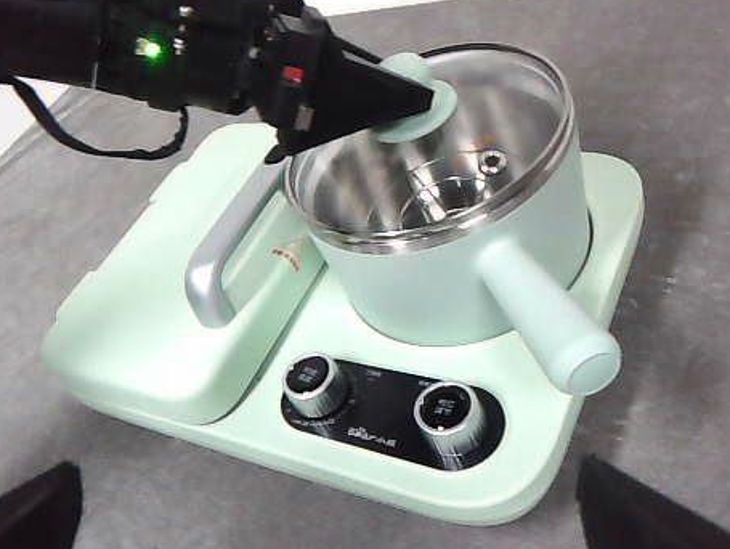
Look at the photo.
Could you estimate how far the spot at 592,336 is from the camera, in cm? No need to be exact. The camera is 30 cm from the spot at 592,336.
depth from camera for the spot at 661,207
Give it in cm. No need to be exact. Maybe 50 cm.
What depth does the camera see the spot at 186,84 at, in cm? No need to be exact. It's 33 cm away.
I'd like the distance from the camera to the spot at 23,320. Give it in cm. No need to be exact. It's 67 cm away.
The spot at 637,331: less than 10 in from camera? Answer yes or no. No.
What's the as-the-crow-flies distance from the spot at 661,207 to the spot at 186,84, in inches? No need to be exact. It comes to 13 in.
